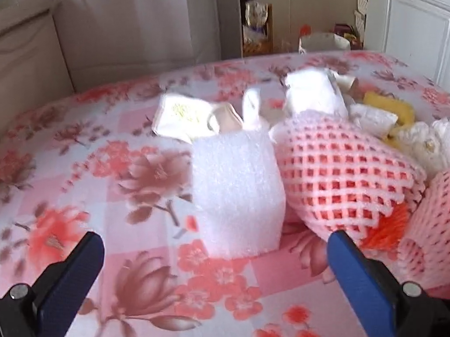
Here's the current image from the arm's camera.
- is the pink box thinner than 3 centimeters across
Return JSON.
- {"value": null}
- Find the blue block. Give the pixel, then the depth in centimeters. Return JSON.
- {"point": null, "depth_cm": null}
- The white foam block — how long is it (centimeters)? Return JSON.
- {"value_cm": 8.6}
